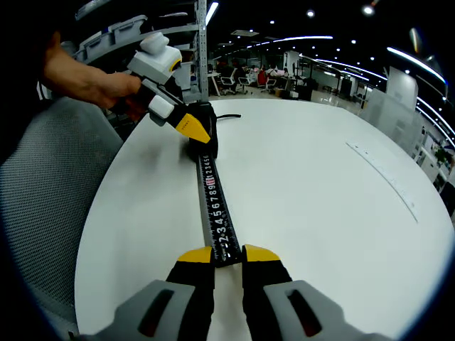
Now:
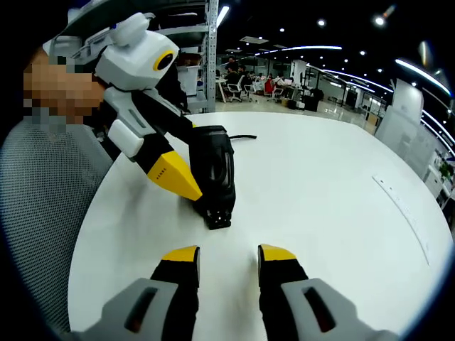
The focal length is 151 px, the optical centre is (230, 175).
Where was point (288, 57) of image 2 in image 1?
[281, 49]
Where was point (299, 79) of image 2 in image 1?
[292, 70]
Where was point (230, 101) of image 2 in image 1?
[224, 94]
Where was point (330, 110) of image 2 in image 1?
[325, 99]
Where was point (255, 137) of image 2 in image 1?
[240, 116]
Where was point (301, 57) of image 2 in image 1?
[293, 48]
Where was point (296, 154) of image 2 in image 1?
[273, 126]
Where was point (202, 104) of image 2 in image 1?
[196, 97]
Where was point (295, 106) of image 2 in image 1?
[289, 96]
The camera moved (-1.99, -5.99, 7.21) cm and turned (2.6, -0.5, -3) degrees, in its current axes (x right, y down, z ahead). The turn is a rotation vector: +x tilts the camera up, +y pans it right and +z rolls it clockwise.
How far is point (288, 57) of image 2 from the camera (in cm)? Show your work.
In image 1: (281, 49)
Lens distortion: too large to triangulate
Depth: about 426.1 cm
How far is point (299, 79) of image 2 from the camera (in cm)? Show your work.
In image 1: (292, 70)
Lens distortion: too large to triangulate
Depth: about 419.5 cm
